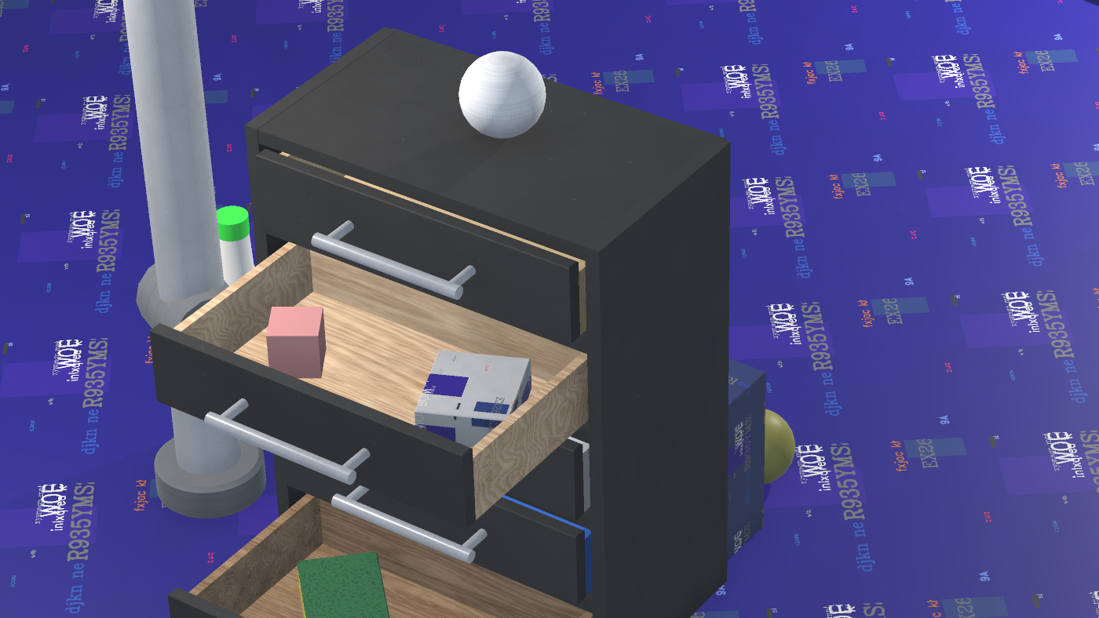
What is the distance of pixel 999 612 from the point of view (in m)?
2.783

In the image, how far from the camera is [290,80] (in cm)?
352.3

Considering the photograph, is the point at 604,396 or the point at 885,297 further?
the point at 885,297

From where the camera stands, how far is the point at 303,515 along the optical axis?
2815mm

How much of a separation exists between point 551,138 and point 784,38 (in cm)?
102.1

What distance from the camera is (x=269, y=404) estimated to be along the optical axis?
8.282ft

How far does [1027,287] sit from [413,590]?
0.722 meters

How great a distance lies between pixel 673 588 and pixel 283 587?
1.077 feet

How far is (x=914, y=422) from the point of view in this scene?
300.3 cm

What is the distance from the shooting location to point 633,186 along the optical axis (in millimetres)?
2534

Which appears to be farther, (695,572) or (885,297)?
(885,297)

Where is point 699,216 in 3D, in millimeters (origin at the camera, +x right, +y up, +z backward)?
(115, 71, -2577)

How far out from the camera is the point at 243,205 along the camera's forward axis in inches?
130.92

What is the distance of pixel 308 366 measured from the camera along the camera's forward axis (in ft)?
8.580

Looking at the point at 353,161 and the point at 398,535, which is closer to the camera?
the point at 353,161

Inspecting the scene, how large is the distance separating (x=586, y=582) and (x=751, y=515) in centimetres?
25.0

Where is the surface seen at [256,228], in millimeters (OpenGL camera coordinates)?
(-232, 64, -2672)
